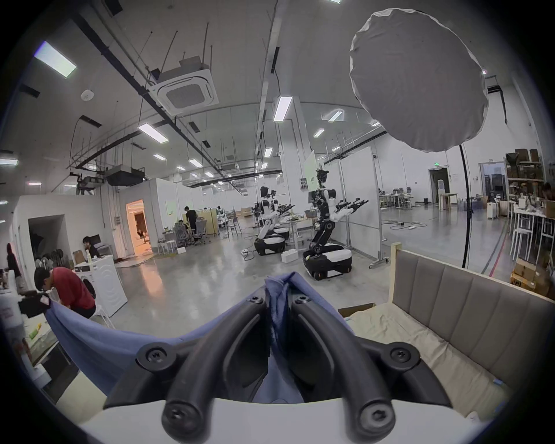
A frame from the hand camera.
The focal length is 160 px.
Input: In this picture, how far from the camera is the surface at column 328, row 90? Reply in plain English.
Output: The distance from the camera to the surface at column 328, row 90 is 16 ft.
Input: Say which is more distant from the camera: the surface at column 280, row 105 or the surface at column 155, row 235. Reply in plain English.
Output: Measured from the camera, the farther of the surface at column 280, row 105 and the surface at column 155, row 235 is the surface at column 155, row 235.
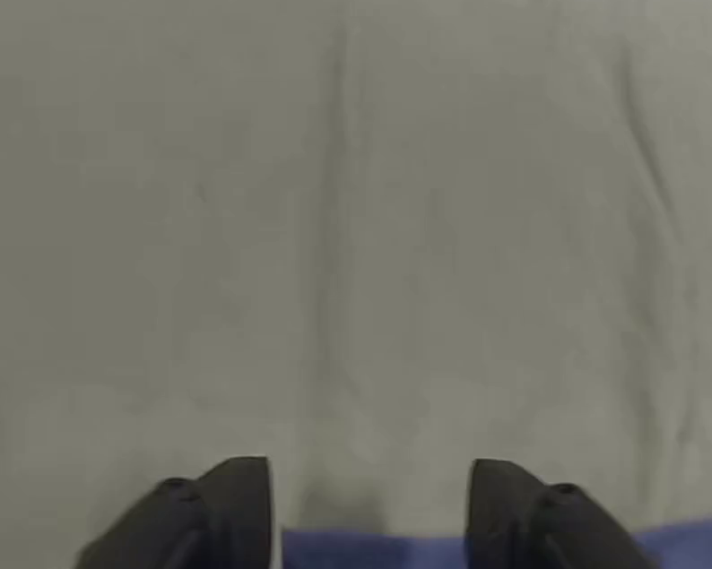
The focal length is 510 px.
Input: Say which is more distant from the camera: the surface at column 427, row 207 or the surface at column 296, row 24. Reply in plain English.
Output: Measured from the camera, the farther of the surface at column 427, row 207 and the surface at column 296, row 24 is the surface at column 296, row 24.
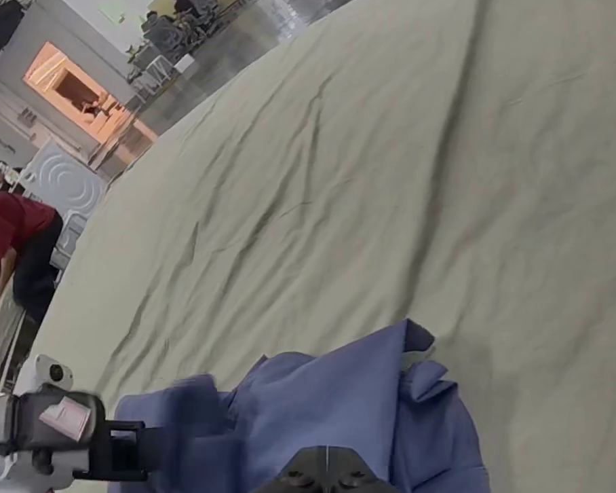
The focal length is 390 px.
Input: Say which is more distant from the camera: the surface at column 402, row 55 or the surface at column 439, row 288. Reply in plain English.
Output: Measured from the camera, the farther of the surface at column 402, row 55 and the surface at column 439, row 288 is the surface at column 402, row 55.
